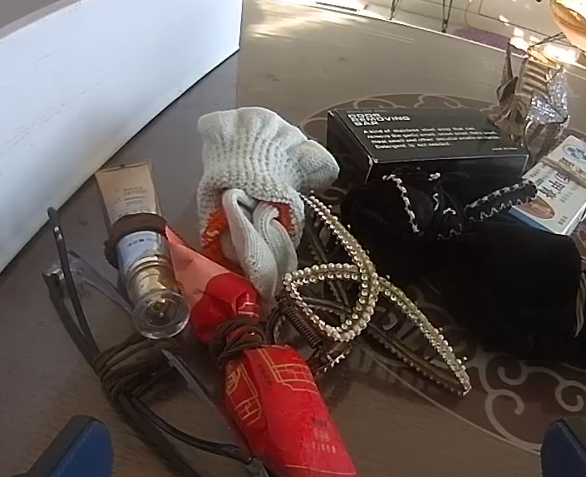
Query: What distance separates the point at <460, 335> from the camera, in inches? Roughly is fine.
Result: Approx. 7 in
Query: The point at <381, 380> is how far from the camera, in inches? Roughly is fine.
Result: Approx. 7 in
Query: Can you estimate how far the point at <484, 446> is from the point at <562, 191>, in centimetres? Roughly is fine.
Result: Approx. 15 cm
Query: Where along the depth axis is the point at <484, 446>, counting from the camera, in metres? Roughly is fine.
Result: Approx. 0.15 m
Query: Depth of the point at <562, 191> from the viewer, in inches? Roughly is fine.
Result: Approx. 10 in
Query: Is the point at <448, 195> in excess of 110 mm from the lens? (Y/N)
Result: Y
